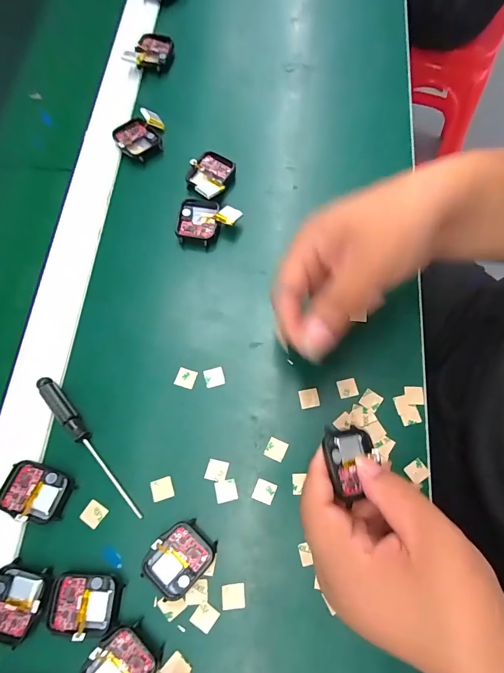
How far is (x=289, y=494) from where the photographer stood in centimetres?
24.6

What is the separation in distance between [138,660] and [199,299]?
0.268 meters

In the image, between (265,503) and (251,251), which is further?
(251,251)

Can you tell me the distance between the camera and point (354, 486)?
0.192m

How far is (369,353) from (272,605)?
203 mm

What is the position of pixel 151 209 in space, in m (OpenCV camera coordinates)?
(-0.094, -0.115, 0.368)

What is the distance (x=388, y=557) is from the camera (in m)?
0.155

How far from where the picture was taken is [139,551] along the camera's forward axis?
23.4 centimetres

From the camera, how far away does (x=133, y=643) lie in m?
0.208

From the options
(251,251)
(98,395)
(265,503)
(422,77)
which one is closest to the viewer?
(265,503)

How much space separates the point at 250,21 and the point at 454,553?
578mm

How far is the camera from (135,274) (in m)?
0.343

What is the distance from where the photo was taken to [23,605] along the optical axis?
0.222m

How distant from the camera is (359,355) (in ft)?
0.936

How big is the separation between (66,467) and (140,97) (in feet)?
1.297

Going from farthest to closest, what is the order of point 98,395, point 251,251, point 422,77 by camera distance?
point 422,77, point 251,251, point 98,395

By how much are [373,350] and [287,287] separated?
100mm

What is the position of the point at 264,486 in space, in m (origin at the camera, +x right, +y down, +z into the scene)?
(0.010, 0.116, 0.250)

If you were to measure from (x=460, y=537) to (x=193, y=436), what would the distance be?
19.3 cm

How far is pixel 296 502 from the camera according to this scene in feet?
0.801

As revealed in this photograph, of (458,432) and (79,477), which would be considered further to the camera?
(458,432)

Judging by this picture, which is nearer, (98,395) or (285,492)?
(285,492)

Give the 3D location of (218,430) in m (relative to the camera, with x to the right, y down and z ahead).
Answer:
(-0.026, 0.078, 0.272)
